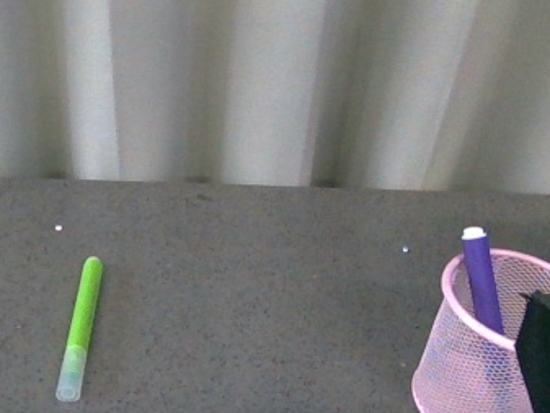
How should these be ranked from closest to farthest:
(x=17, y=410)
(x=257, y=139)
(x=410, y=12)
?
1. (x=17, y=410)
2. (x=410, y=12)
3. (x=257, y=139)

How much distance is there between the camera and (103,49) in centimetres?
55.0

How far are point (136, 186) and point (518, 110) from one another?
388mm

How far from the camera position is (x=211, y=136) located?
2.150 ft

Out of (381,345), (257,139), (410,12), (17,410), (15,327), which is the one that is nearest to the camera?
(17,410)

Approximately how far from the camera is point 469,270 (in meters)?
0.42

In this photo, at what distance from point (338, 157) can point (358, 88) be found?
8.1 centimetres

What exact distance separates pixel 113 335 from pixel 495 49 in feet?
1.44

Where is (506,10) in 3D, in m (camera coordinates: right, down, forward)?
(0.208, -0.178, 0.613)

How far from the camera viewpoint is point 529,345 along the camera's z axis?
4.11 inches

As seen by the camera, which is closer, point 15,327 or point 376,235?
point 15,327

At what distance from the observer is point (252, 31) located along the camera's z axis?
57.8 centimetres

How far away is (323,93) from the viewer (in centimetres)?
62.4

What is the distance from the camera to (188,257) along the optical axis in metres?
0.55

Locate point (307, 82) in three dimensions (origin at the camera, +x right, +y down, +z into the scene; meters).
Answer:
(0.029, -0.114, 0.601)

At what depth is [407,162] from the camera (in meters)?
0.67

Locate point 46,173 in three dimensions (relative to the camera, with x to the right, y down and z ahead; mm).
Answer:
(-240, -34, 661)

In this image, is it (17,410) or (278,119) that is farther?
(278,119)

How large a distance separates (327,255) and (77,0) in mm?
308

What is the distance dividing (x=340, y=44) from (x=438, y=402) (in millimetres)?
329

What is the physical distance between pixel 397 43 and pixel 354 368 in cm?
30.0

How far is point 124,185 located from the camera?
63.3 centimetres

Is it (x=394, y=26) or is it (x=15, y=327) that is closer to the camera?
(x=15, y=327)
